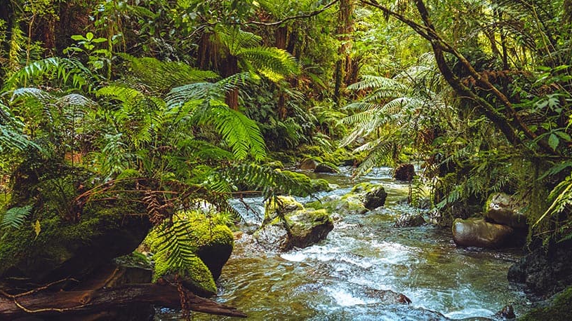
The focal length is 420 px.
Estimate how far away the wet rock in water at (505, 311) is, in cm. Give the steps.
Edges: (495, 314), (515, 314)
Actual size ≈ 14.1 cm
Size in the image = 515 − 495 = 20 px
Depth = focal length × actual size / size in the image = 420 × 14.1 / 20 = 296.1 cm
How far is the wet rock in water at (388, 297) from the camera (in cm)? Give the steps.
Edges: (364, 290), (411, 301)
Actual size ≈ 38.8 cm
Size in the image = √((411 − 364)² + (301 − 290)²) = 48 px
Depth = focal length × actual size / size in the image = 420 × 38.8 / 48 = 339.5 cm
